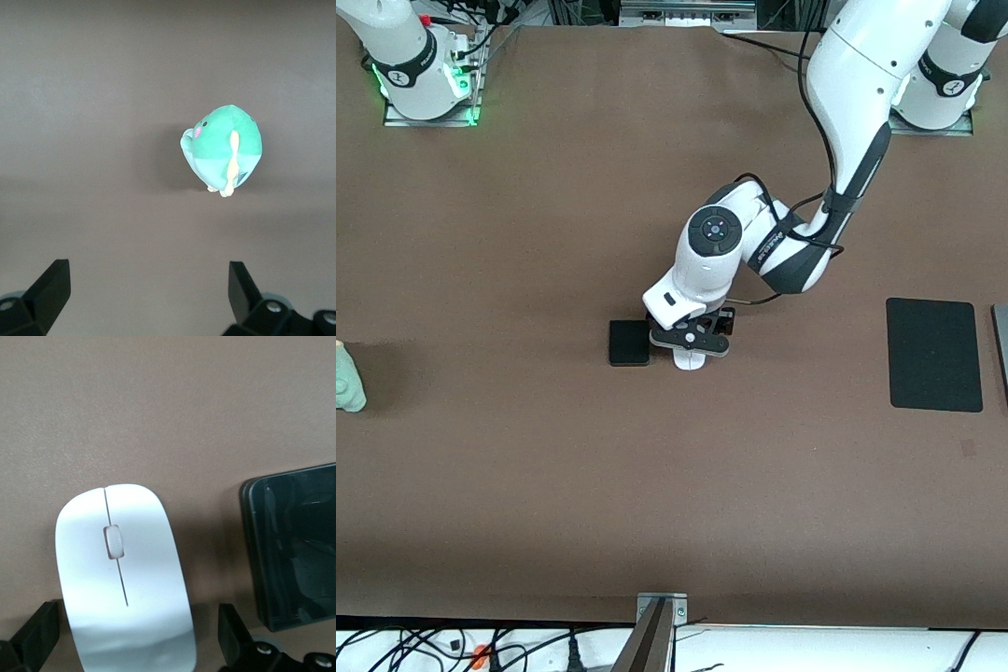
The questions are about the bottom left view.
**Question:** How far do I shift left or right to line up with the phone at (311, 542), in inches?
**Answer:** Roughly 3.6 inches right.

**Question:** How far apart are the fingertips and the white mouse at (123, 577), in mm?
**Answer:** The white mouse at (123, 577) is 45 millimetres away.

